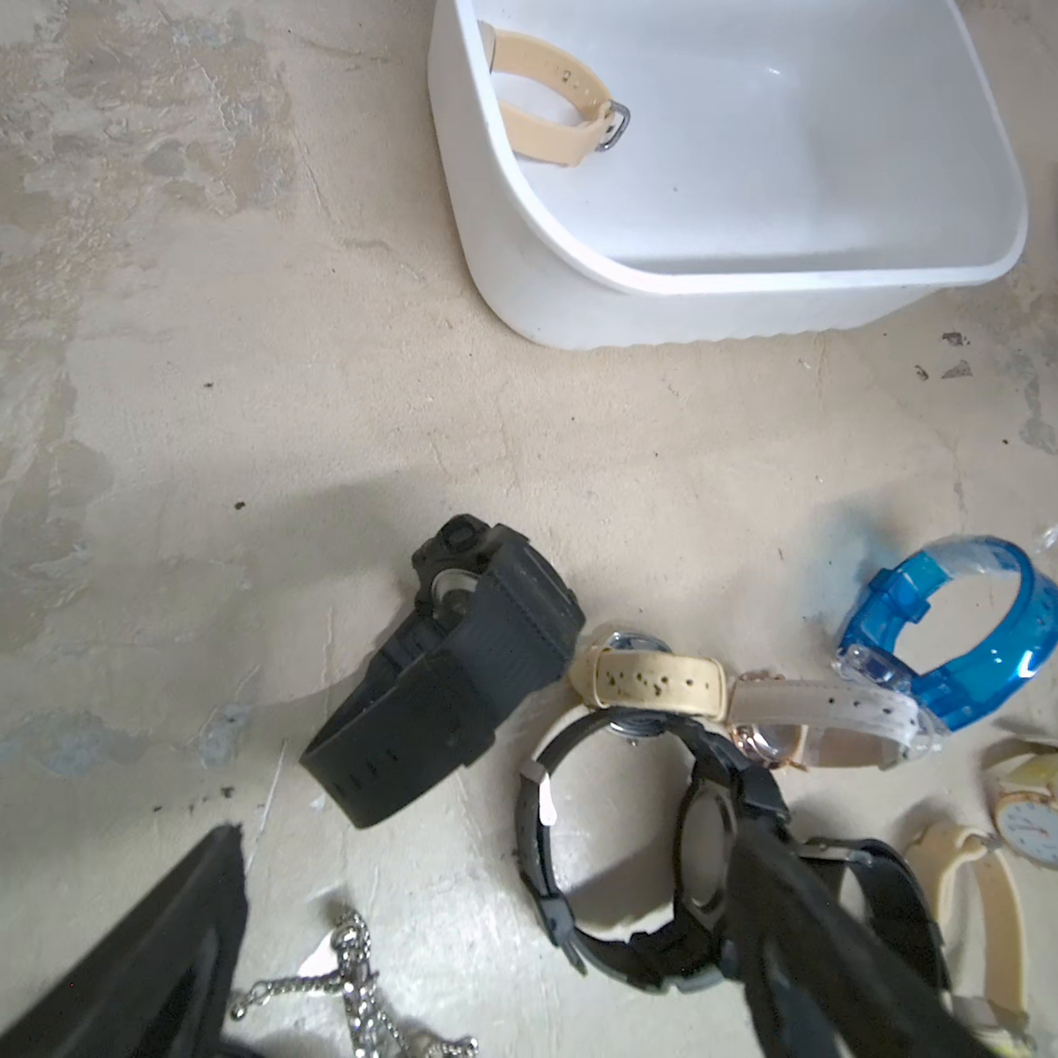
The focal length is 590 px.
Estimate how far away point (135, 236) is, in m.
0.193
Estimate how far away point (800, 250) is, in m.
0.288
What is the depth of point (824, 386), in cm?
27.8
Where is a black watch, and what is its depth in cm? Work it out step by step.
Location: (450, 677)
Edge pixels: (317, 780), (545, 560)
Size in the image = sqrt((545 - 317)^2 + (780 - 560)^2) = 317 px
Actual size ≈ 7.4 cm
Distance = focal length * actual size / size in the image = 590 * 7.4 / 317 = 13.8 cm
